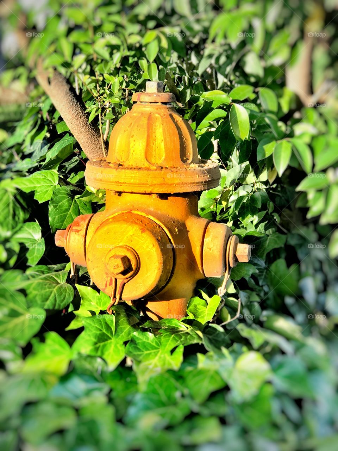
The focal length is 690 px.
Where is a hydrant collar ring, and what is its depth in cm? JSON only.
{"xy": [152, 177], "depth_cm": 135.1}
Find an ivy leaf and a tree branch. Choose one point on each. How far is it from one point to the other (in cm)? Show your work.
Ivy leaf: pixel (107, 334), depth ~ 131.6 cm
Tree branch: pixel (72, 112), depth ~ 163.1 cm
Gap across the image ~ 49.2 cm
Depth gap = 163.1 - 131.6 = 31.5 cm
Total distance = sqrt(gap across the image**2 + depth gap**2) = sqrt(49.2**2 + 31.5**2) = 58.4 cm
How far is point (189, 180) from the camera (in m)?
1.367
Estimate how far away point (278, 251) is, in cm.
157.0
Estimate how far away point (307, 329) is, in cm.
115.9
